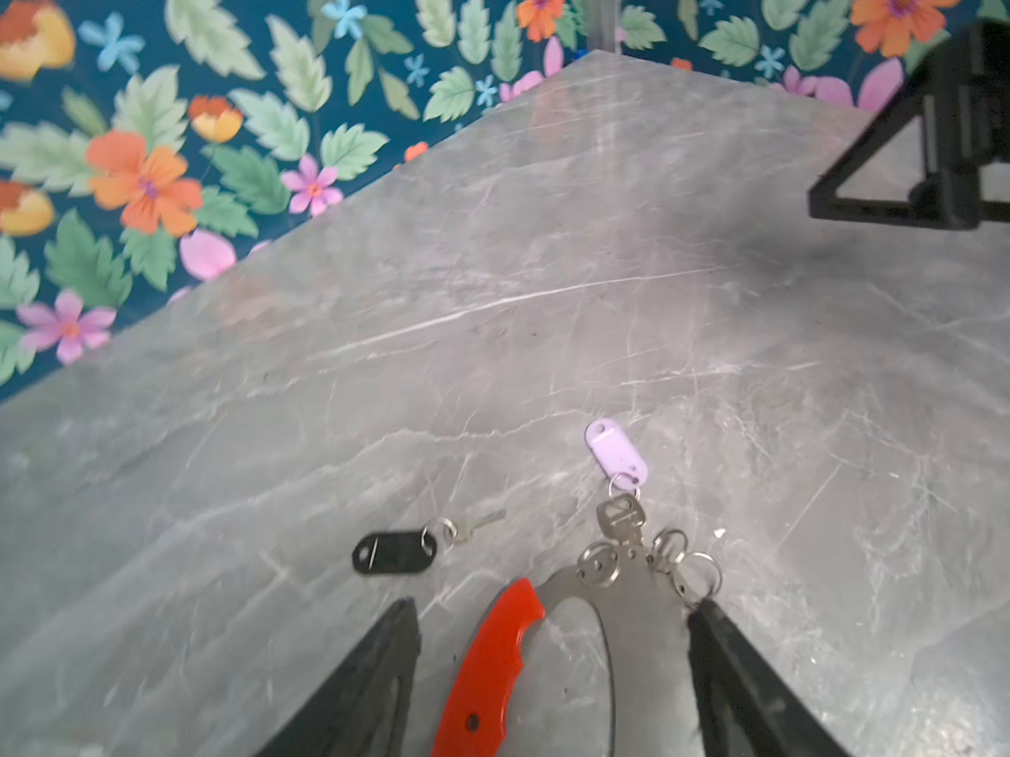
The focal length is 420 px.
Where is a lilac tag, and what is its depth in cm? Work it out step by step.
Pixel: (616, 450)
Endpoints: (596, 420), (637, 490)
Size in the image = √((637 − 596)² + (490 − 420)²) = 81 px
True size ≈ 4.8 cm
Distance from the camera = focal length × true size / size in the image = 420 × 4.8 / 81 = 24.9 cm
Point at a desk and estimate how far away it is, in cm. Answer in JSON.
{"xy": [629, 262], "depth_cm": 34.5}
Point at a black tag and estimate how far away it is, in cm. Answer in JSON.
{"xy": [394, 552], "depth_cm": 23.4}
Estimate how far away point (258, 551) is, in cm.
24.7
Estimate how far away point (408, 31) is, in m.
0.462
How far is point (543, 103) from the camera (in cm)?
53.1
